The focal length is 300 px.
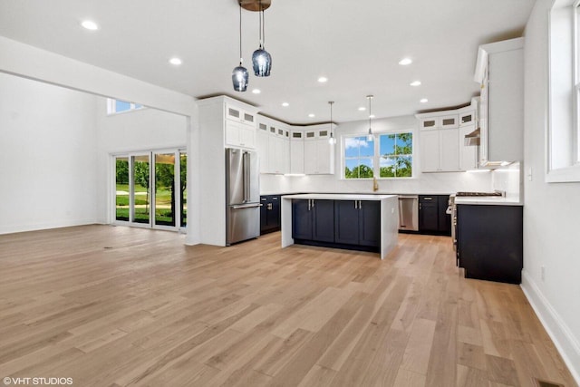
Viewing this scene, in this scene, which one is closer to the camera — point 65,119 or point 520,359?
point 520,359

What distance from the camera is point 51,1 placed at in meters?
2.75

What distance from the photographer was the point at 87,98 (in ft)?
28.7

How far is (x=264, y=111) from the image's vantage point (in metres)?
6.92

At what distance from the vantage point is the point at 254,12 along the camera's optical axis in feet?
9.71

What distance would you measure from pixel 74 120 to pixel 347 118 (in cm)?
766

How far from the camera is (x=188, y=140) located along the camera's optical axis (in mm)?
5914

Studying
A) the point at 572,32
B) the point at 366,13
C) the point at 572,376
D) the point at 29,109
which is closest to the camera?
the point at 572,376

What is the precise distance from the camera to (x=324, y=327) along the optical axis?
93.5 inches

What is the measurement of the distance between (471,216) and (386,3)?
2517mm

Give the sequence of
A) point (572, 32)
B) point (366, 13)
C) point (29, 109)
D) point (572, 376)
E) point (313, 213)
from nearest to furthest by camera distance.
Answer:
point (572, 376) → point (572, 32) → point (366, 13) → point (313, 213) → point (29, 109)

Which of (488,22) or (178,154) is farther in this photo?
(178,154)

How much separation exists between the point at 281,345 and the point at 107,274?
2913 mm

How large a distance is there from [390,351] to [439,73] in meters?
4.23

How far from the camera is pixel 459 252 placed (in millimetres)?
3605

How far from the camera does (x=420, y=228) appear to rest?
674cm

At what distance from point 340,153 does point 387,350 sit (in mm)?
6687

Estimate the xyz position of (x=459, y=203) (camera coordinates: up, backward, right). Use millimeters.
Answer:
(-121, -3602, 2047)

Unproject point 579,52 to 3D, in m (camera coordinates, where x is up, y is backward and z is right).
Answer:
(0.99, -2.09, 2.03)

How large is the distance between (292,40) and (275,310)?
2.99 meters

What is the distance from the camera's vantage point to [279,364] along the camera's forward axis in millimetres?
1884

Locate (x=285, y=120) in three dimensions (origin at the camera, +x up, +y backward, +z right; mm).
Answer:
(1968, -8070, -111)
